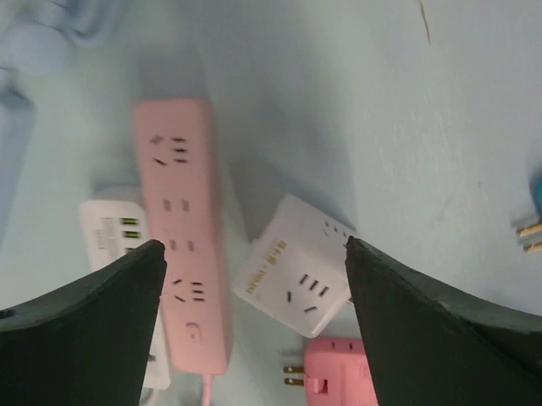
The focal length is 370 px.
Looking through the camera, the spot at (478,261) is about 237 millimeters away.
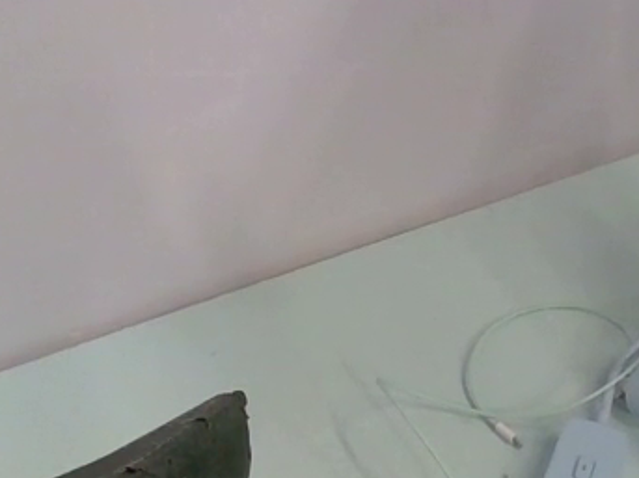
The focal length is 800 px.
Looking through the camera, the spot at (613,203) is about 680 millimeters away.
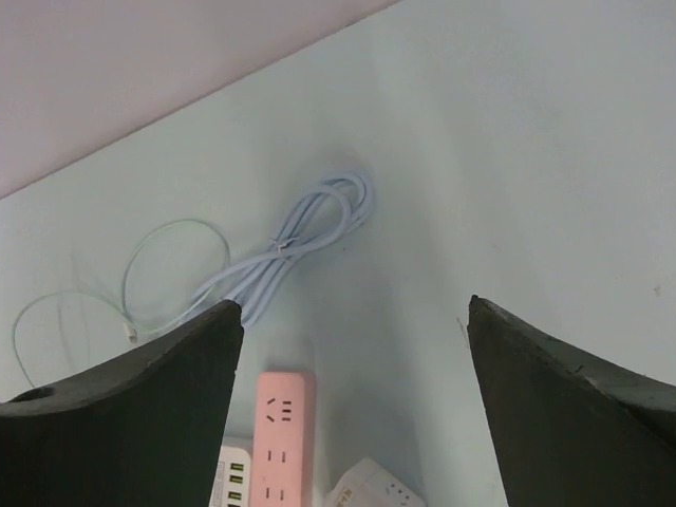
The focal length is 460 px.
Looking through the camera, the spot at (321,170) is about 428 millimeters away.
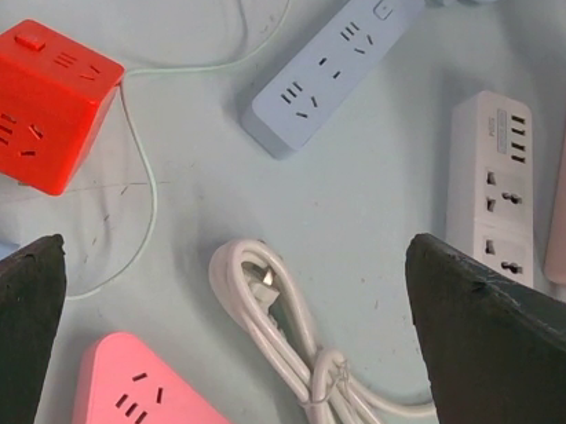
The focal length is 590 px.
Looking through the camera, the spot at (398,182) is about 425 millimeters away.
